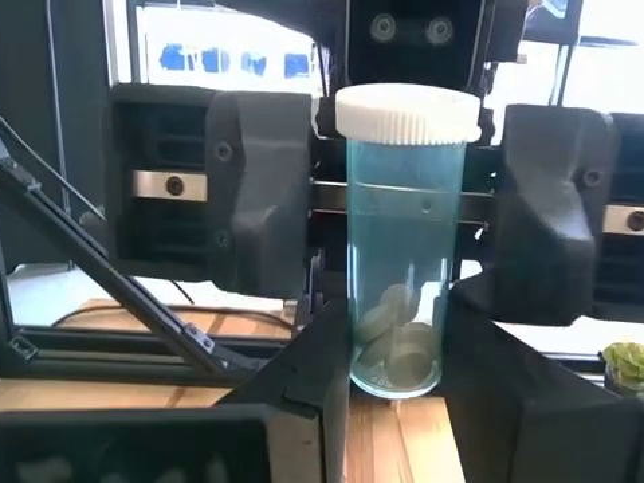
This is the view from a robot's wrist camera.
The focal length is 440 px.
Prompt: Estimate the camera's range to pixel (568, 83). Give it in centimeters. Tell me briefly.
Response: The distance between the lens and pixel (568, 83) is 319.3 centimeters.

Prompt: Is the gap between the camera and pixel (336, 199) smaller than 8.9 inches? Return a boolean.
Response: true

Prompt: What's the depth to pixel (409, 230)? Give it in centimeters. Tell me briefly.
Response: The estimated depth of pixel (409, 230) from the camera is 8.5 centimeters.

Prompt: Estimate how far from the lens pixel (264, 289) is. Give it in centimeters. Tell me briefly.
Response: In this image, the depth of pixel (264, 289) is roughly 10.0 centimeters.

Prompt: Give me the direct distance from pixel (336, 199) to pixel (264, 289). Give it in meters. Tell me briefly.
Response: The straight-line distance between pixel (336, 199) and pixel (264, 289) is 0.038 meters.

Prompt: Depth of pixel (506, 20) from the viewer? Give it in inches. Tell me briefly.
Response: In this image, the depth of pixel (506, 20) is roughly 5.8 inches.

